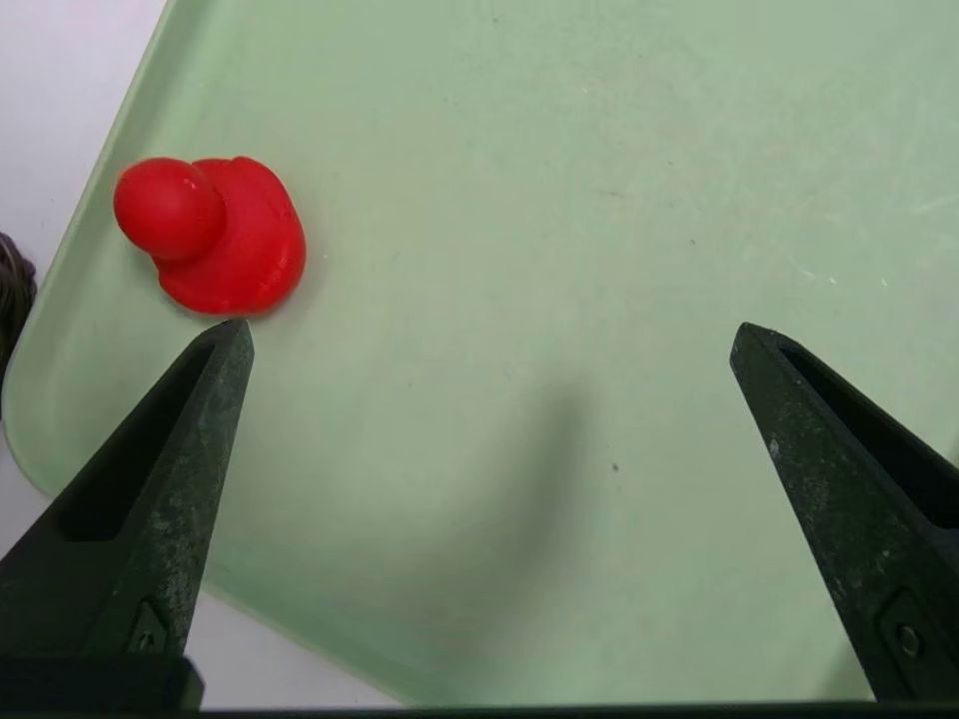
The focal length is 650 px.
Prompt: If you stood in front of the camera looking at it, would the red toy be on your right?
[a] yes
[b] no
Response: [a]

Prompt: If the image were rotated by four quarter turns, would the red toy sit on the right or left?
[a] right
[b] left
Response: [b]

